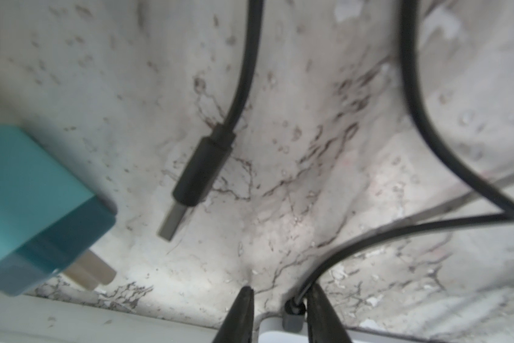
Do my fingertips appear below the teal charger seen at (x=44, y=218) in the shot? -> yes
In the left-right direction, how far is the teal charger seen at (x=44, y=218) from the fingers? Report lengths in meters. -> 0.075 meters left
